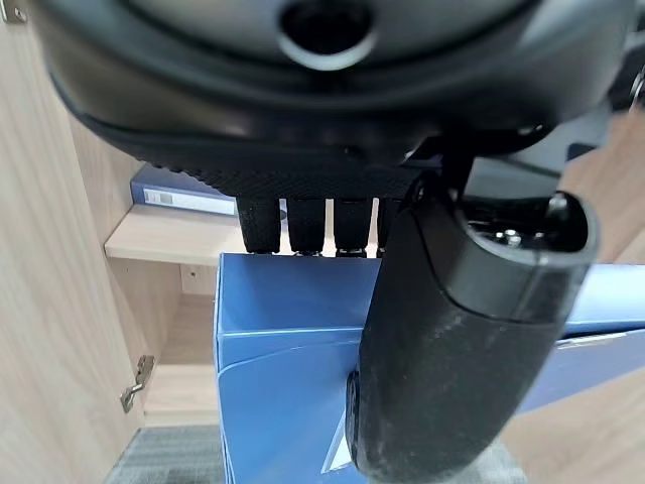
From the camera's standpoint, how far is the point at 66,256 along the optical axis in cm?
32.7

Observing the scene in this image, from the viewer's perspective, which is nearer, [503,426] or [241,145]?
[241,145]

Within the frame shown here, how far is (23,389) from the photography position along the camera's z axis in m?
0.31

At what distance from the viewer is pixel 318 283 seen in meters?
0.10

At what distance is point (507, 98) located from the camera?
45 mm

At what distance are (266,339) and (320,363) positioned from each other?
0.067ft

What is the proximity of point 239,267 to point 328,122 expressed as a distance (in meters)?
0.07

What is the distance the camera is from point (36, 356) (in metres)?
0.32

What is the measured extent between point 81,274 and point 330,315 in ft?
1.29

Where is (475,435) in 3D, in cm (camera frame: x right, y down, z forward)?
(3.5, 4.6, 7.7)

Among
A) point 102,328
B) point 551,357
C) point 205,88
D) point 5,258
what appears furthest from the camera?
point 102,328

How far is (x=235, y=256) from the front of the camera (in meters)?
0.11

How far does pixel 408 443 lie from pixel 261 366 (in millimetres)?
46

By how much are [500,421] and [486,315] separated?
3.6cm

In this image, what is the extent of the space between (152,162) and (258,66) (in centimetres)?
3.2

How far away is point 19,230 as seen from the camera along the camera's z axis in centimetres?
26.6

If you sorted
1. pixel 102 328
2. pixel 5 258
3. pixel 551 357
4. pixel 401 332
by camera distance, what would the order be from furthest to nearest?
pixel 102 328, pixel 5 258, pixel 551 357, pixel 401 332

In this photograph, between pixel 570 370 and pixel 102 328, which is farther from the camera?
pixel 102 328

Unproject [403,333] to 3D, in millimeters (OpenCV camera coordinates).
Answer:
(15, 17, 68)

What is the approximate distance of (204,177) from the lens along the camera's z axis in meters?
0.08

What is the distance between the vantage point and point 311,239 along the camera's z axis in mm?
133

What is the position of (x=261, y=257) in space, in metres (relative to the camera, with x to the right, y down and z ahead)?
(-0.028, 0.001, 0.112)
